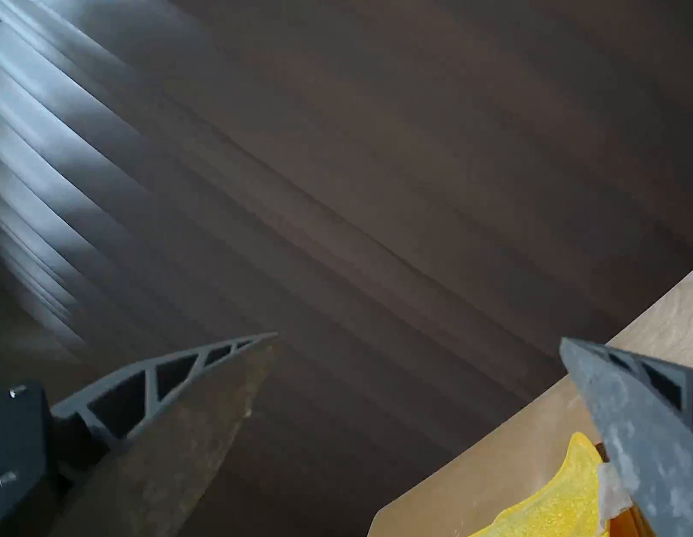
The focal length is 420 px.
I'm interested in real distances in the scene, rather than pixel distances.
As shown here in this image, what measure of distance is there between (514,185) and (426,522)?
68.0 centimetres

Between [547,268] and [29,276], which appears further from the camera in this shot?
[29,276]

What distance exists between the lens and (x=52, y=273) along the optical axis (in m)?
1.960

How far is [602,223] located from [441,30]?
548 mm

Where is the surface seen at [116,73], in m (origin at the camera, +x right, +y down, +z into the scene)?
(-0.698, -0.564, 1.201)

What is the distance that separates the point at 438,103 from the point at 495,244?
0.366 meters

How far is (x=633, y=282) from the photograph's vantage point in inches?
34.73

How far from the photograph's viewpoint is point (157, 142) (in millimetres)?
1260

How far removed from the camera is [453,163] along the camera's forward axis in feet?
3.009

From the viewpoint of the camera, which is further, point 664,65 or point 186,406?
point 664,65

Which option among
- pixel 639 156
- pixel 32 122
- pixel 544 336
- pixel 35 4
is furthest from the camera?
pixel 32 122

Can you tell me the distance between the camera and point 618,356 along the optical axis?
8.6 centimetres

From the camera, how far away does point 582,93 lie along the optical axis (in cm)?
71.7

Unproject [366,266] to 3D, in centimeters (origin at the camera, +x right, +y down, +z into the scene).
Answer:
(5.0, -0.1, 117.3)

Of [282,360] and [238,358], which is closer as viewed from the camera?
[238,358]

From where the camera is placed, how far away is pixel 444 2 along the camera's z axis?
73.5cm

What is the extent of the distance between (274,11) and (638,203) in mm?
929

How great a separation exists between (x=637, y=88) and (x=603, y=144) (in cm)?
12.9

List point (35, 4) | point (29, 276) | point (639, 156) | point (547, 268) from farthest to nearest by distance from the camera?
point (29, 276) > point (35, 4) > point (547, 268) > point (639, 156)

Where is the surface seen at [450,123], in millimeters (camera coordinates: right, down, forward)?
(219, -316, 870)

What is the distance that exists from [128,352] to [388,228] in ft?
5.026

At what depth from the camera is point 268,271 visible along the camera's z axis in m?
1.333

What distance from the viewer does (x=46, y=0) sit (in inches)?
46.40
